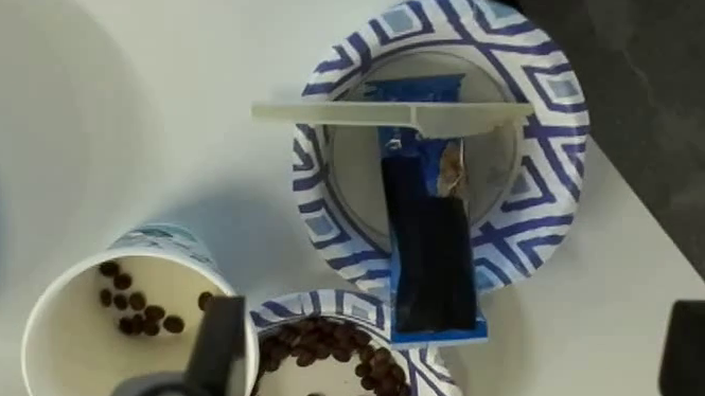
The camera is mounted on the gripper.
**So how far away from us is the blue packet @ <433, 254> in this picture? Use centimetres. Tell me briefly.**
About 38.0 cm.

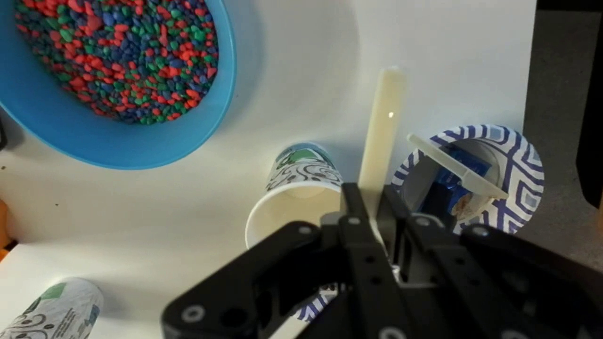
**So how far away from us is the blue bowl @ <226, 89> in this picture? Use centimetres. Tell me briefly.**
About 25.8 cm.

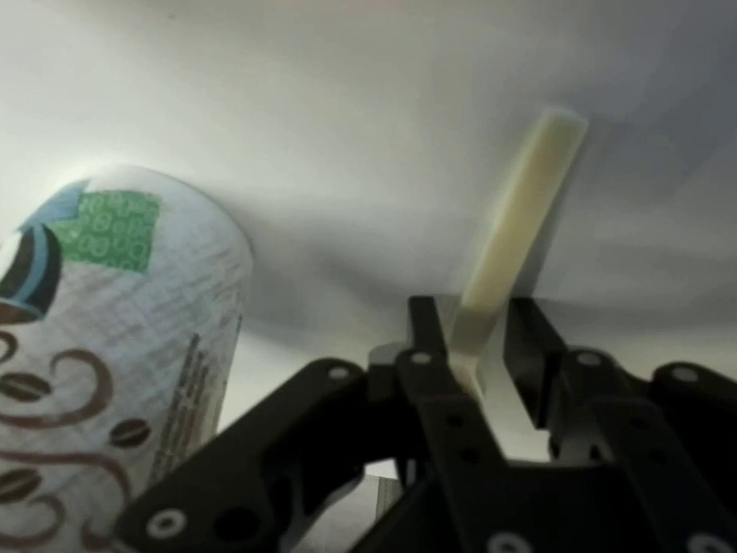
**So how far away from us is the spoon handle @ <515, 223> in this picture? Use centimetres. Tell me briefly.**
About 15.1 cm.

